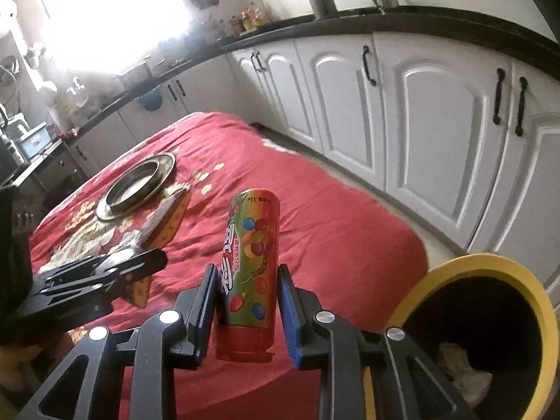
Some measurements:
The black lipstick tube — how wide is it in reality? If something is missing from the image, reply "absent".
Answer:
absent
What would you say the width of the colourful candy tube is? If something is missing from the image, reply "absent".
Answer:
~0.027 m
